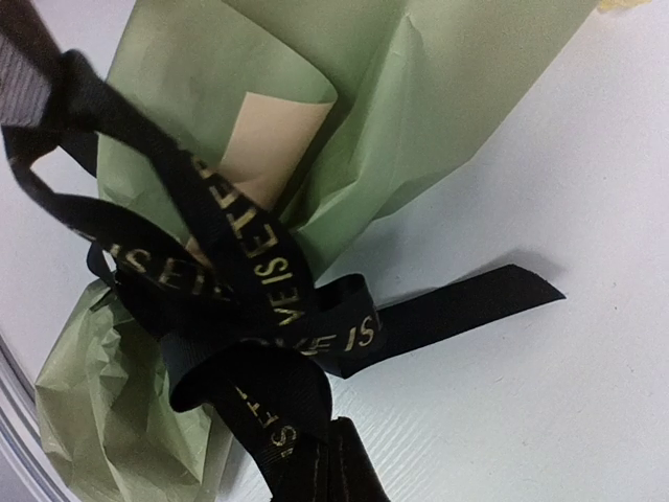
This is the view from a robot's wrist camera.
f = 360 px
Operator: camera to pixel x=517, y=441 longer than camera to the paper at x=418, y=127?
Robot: Yes
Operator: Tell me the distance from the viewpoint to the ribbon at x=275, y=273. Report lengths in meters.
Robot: 0.103
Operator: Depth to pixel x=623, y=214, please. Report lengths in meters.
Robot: 0.156
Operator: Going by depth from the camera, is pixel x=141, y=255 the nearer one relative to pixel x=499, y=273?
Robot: Yes
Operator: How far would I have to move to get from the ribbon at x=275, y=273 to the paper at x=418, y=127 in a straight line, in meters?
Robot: 0.068
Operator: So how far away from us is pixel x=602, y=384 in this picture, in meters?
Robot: 0.152
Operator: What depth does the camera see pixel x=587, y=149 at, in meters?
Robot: 0.161
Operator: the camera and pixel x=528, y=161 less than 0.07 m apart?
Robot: No
